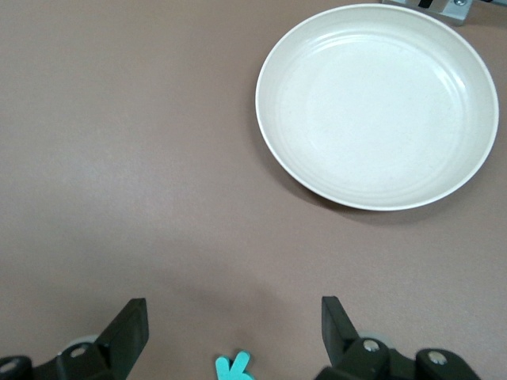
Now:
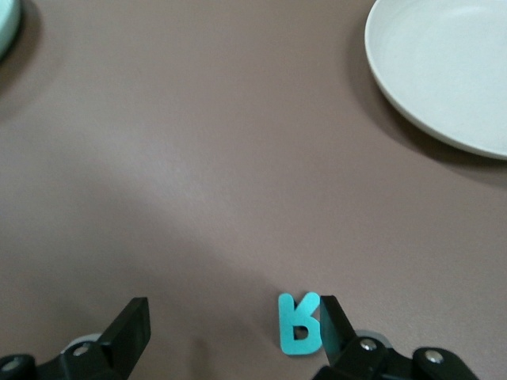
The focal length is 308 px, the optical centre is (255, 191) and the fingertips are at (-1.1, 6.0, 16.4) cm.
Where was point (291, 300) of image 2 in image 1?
[226, 362]
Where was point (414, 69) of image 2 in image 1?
[307, 122]
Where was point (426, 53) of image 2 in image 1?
[316, 104]
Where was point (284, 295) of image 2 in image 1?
[220, 359]
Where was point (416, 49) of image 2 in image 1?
[307, 101]
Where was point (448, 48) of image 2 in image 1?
[335, 97]
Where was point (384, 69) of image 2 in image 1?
[281, 127]
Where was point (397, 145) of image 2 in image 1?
[296, 198]
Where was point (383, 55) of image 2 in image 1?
[278, 112]
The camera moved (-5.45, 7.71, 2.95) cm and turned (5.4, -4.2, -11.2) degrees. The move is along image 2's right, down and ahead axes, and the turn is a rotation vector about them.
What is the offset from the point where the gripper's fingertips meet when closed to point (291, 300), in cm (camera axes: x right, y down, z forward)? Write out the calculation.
In image 1: (226, 362)
Lens distortion: small
Without the rotation = (226, 362) rotated by (-5.4, 4.2, 11.2) degrees = (210, 393)
Disparity in y = 393 - 300 = 93 px
Pixels from centre = 393 - 191 = 202 px
Depth = (focal length * move down - pixels from centre * move ahead) / disparity = (308 * 7.71 - 202 * 2.95) / 93 = (2374.68 - 595.9) / 93 = 1778.78 / 93 = 19.1 cm
Right of the camera = (x - centre x) * depth / focal length = (291 - 255) * 19.1 / 308 = 2.2 cm
Down from the camera = (y - centre y) * depth / focal length = (300 - 191) * 19.1 / 308 = 6.8 cm
Offset = (right, down, depth) - fingertips = (2.2, 6.8, 19.1) - (-1.1, 6.0, 16.4) = (3.3, 0.8, 2.7) cm
Between the fingers? no
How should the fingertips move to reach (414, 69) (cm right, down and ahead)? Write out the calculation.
In image 1: (307, 122)
Lens distortion: small
Without the rotation = (307, 122) rotated by (-5.4, 4.2, 11.2) degrees = (339, 164)
Disparity in y = 164 - 69 = 95 px
Pixels from centre = 164 - 191 = -27 px
Depth = (focal length * move down - pixels from centre * move ahead) / disparity = (308 * 7.71 - (-27) * 2.95) / 95 = (2374.68 - (-79.65)) / 95 = 2454.33 / 95 = 25.8 cm
Right of the camera ≈ 13.5 cm
Down from the camera ≈ -10.4 cm
Offset = (right, down, depth) - fingertips = (13.5, -10.4, 25.8) - (-1.1, 6.0, 16.4) = (14.6, -16.4, 9.4) cm
Between the fingers? no
